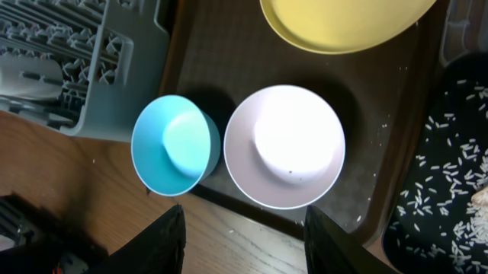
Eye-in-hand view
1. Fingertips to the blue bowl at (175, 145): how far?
Approx. 268 mm.
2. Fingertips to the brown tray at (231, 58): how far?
Approx. 262 mm.
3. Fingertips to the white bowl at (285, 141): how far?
Approx. 194 mm.
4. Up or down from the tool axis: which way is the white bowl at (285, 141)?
Down.
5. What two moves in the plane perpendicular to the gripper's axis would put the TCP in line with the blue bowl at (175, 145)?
94 mm left / 85 mm down.
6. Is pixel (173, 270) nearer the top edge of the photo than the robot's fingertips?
No.
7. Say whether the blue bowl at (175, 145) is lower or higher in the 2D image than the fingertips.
Higher.
